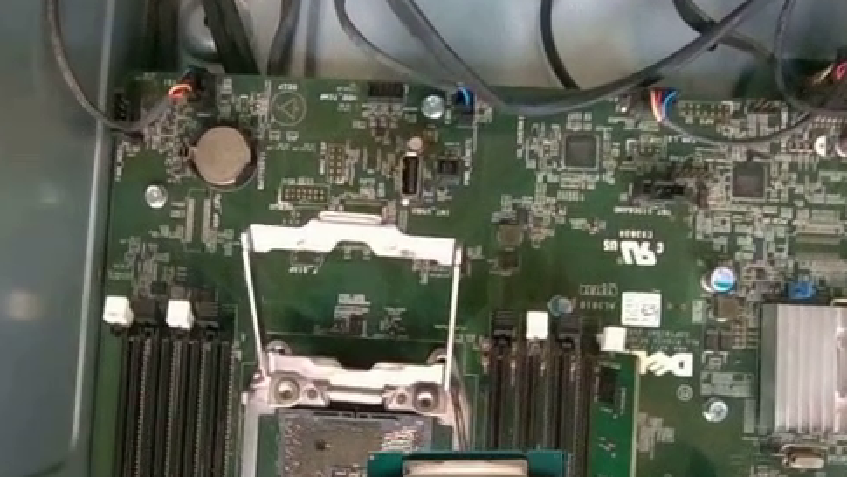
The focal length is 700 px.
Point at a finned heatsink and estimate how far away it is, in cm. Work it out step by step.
Location: (833, 366)
Endpoints: (834, 434), (837, 306)
Size in the image = sqrt((837 - 834)^2 + (434 - 306)^2) = 128 px
True size: about 4.1 cm
Depth = focal length * true size / size in the image = 700 * 4.1 / 128 = 22.4 cm
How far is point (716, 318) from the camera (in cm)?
23.4
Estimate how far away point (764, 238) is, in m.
0.236
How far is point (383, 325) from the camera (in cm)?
23.6
